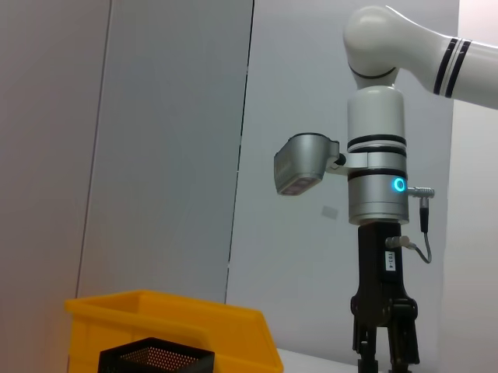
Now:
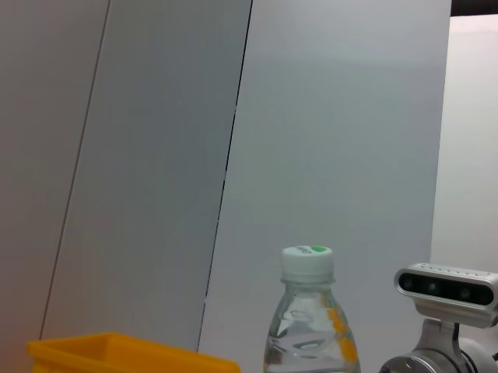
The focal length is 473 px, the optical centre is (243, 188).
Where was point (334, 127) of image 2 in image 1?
[347, 80]
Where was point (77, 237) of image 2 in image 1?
[103, 202]
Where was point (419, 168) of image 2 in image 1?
[435, 115]
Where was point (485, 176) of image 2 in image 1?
out of view
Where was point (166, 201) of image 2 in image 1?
[184, 164]
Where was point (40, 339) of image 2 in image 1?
[76, 297]
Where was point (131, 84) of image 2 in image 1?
[141, 50]
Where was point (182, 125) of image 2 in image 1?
[195, 88]
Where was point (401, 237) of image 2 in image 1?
[418, 186]
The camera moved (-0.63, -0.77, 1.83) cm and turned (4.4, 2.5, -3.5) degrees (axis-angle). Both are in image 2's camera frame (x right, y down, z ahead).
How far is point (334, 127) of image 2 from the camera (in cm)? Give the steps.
Same point in image 1: (347, 80)
Lens distortion: small
With the camera's turn undone = (347, 80) rotated by (-4.4, -2.5, 3.5) degrees = (329, 124)
Shift in x = 329 - 334 = -5 px, too small to triangulate
Depth by eye ≈ 91.5 cm
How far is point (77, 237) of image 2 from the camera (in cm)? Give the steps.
Same point in image 1: (103, 202)
Lens distortion: small
With the camera's turn undone = (103, 202) rotated by (-4.4, -2.5, 3.5) degrees = (78, 230)
Shift in y = 230 - 237 = -7 px, too small to triangulate
Depth by eye ≈ 60.7 cm
